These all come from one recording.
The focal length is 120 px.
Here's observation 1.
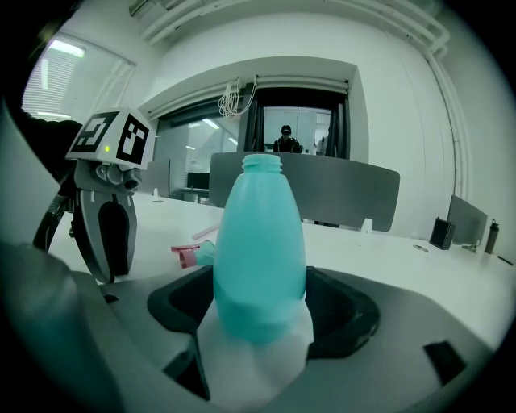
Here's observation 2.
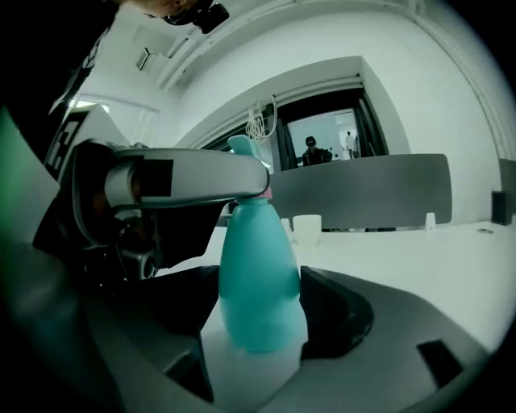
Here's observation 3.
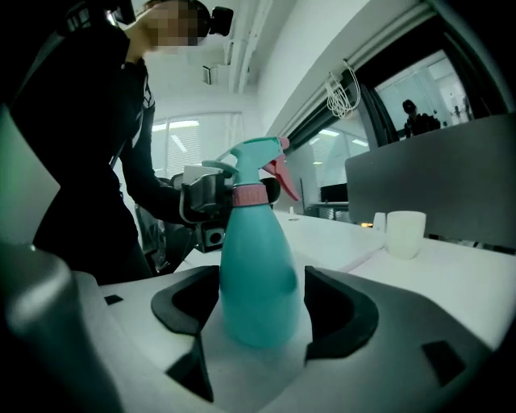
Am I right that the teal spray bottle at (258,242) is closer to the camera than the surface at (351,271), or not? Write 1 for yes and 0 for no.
1
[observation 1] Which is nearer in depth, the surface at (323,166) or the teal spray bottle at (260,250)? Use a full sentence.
Measured from the camera, the closer of the surface at (323,166) and the teal spray bottle at (260,250) is the teal spray bottle at (260,250).
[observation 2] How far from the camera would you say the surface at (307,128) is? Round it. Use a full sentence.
The surface at (307,128) lies at roughly 1.02 m from the camera.
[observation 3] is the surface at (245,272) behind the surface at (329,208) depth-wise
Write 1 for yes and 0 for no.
0
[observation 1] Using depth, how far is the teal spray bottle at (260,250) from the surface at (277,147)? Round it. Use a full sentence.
The distance from the teal spray bottle at (260,250) to the surface at (277,147) is 1.19 m.
